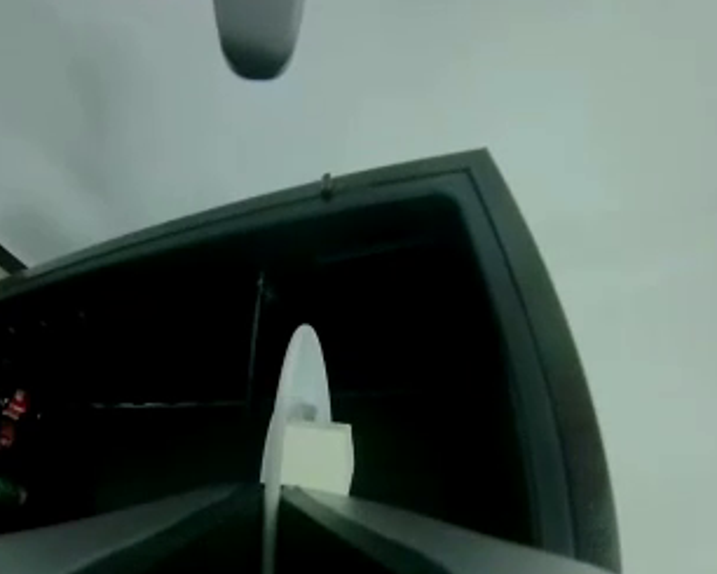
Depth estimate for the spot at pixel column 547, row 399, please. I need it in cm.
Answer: Approximately 14.5cm.
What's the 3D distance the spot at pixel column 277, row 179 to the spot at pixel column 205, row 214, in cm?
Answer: Roughly 41.6cm.
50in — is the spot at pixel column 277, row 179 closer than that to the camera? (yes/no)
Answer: Yes.
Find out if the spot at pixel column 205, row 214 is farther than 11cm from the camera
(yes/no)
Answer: Yes.
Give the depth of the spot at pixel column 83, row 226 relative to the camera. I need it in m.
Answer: Roughly 0.681m.
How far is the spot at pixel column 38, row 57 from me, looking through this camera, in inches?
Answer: It's roughly 15.5in from the lens.
